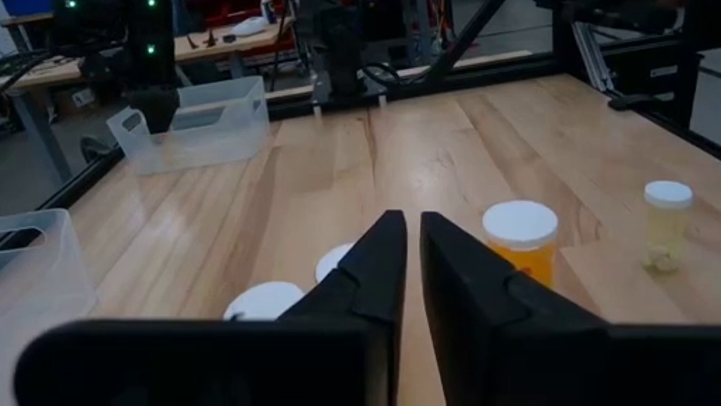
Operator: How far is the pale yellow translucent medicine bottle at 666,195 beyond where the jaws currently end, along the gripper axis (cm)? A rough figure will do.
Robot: around 18 centimetres
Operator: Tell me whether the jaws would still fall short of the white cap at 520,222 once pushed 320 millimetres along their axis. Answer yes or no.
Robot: no
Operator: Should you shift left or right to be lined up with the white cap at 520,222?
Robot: right
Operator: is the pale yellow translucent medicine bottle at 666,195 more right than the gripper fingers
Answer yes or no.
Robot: yes
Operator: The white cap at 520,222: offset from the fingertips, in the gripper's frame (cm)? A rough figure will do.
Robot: right by 8 centimetres, down by 8 centimetres and forward by 16 centimetres
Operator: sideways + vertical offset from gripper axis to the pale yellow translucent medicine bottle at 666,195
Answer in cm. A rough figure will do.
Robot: right by 18 centimetres and down by 7 centimetres
